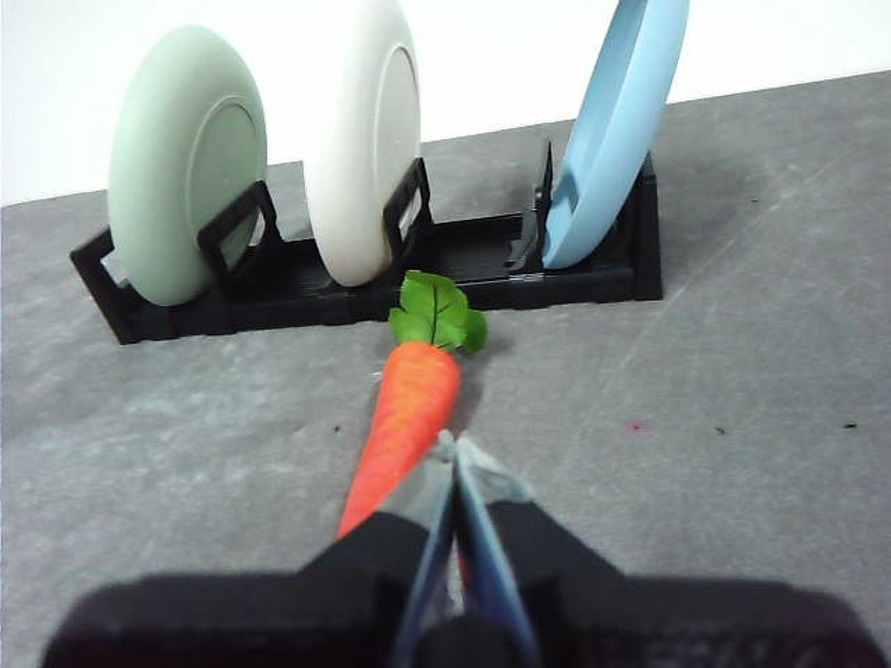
In this photo, the way the plate at 190,135 must go, left or right, to reach the carrot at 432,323 is right.
Sliding the plate at 190,135 over to the carrot would move it in the image in this vertical direction: down.
